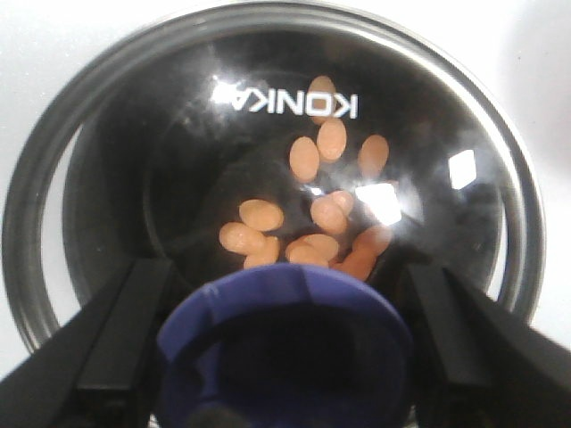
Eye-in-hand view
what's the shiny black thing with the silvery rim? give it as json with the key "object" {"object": "pan or bowl-like container"}
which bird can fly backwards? the hummingbird
Ranking the point at (510, 36) and the point at (114, 123) by distance from the camera, which comes out farther? the point at (510, 36)
I need to know which is nearer the camera, the point at (14, 254) or the spot at (313, 213). the point at (14, 254)
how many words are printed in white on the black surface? there's one word printed there.
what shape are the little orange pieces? small ovals
I'm trying to figure out if the spot at (268, 134) or the spot at (285, 349) is closer to the camera. Which? the spot at (285, 349)
